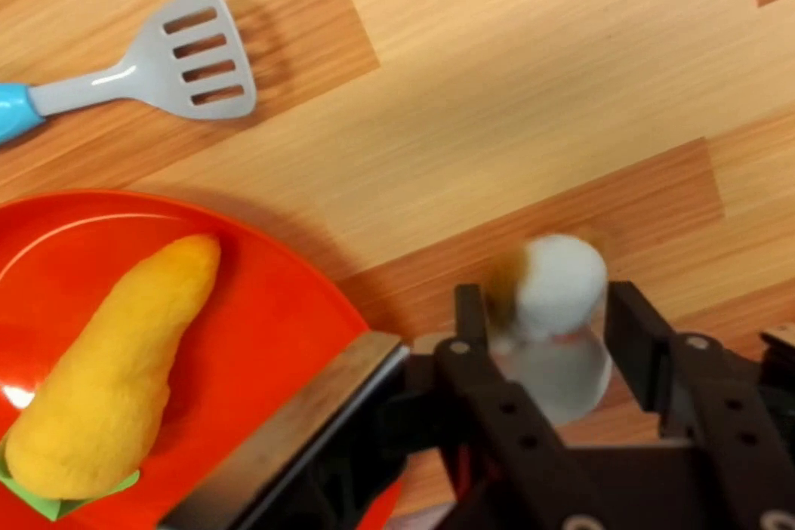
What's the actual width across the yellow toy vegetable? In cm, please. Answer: approx. 3.7 centimetres
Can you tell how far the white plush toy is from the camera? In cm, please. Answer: approx. 16.0 centimetres
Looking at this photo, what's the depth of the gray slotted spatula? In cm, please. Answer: approx. 17.2 centimetres
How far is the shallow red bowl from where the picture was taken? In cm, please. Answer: approx. 20.6 centimetres
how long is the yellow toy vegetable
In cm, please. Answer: approx. 10.4 centimetres
